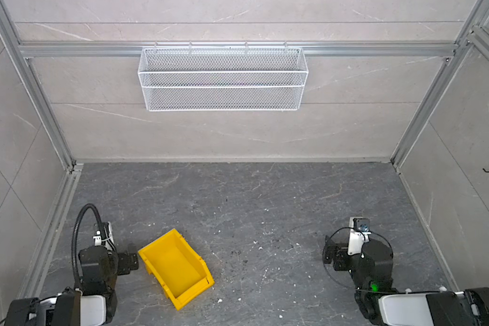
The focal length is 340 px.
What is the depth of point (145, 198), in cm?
112.9
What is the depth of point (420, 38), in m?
0.935
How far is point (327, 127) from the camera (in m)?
1.166
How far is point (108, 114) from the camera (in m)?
1.115
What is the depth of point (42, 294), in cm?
92.7
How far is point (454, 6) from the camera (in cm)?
87.7
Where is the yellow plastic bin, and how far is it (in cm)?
(186, 275), 95.9 cm
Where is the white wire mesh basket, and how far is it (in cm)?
(182, 83), 90.5 cm
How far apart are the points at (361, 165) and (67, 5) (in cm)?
103.8
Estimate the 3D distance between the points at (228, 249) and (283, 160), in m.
0.429
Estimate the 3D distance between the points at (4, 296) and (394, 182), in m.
1.239
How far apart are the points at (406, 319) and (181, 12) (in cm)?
84.7
